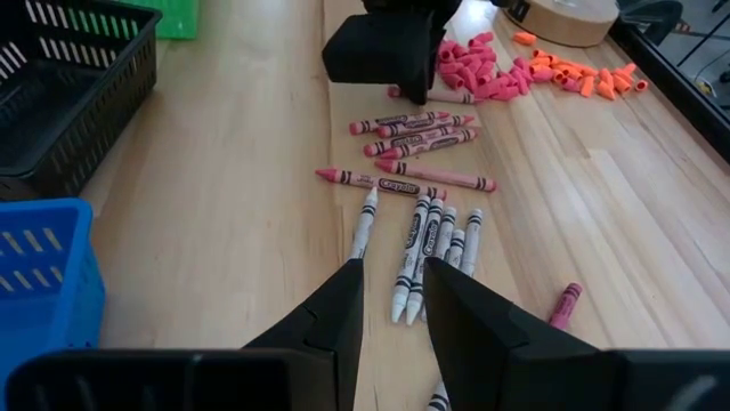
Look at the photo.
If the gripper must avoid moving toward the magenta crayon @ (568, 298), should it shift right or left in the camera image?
Left

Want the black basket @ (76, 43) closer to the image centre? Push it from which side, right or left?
Left

